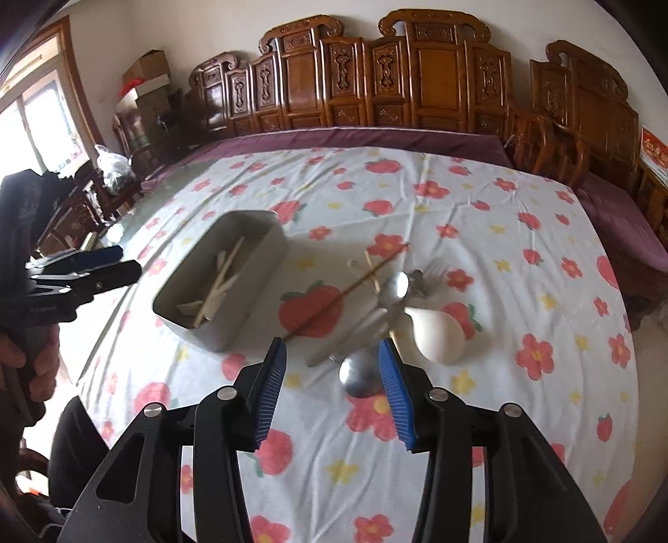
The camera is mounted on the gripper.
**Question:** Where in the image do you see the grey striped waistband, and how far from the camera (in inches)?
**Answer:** I can't see the grey striped waistband here.

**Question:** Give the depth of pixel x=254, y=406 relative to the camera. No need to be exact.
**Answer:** 3 inches

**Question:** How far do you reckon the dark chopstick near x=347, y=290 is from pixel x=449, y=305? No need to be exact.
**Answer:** 5 inches

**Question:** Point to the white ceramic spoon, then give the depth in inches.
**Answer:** x=439, y=332, 9 inches

